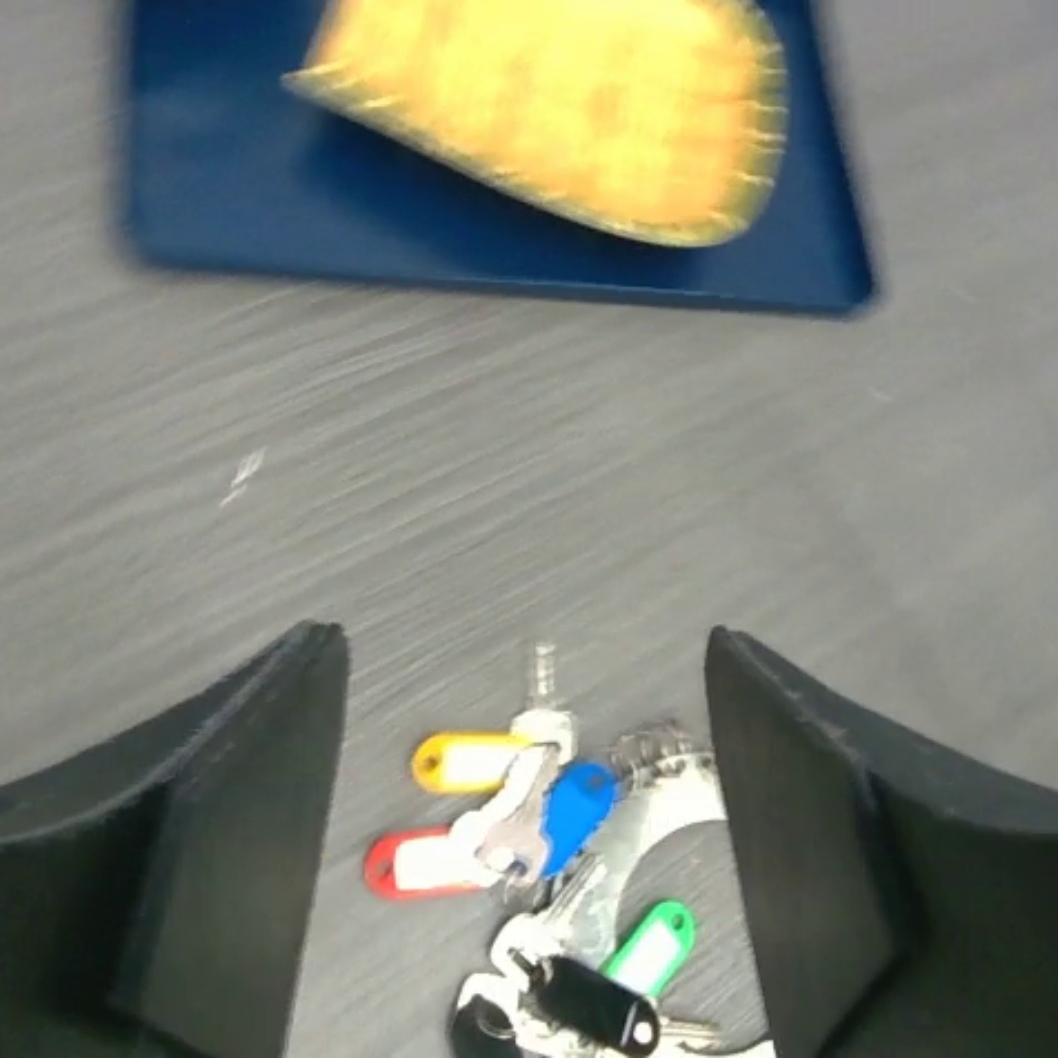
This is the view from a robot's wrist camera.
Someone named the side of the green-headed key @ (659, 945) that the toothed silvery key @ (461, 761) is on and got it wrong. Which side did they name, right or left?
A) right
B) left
A
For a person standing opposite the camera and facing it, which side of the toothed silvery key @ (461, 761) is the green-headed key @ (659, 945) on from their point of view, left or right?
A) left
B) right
A
